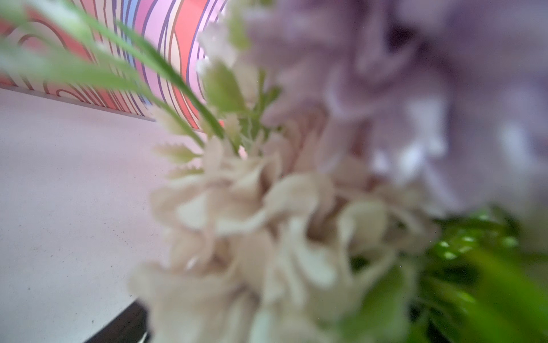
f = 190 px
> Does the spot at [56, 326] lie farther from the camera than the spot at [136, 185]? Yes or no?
No.
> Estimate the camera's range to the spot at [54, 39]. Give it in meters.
0.331 meters.
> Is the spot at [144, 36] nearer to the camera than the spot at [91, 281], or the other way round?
The spot at [91, 281].
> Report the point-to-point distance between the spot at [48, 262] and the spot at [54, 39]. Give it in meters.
0.351 meters.
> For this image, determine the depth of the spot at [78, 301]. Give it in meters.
0.209 meters.
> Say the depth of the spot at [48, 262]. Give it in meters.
0.216 meters.
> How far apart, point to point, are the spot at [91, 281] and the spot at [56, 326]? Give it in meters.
0.042 meters.
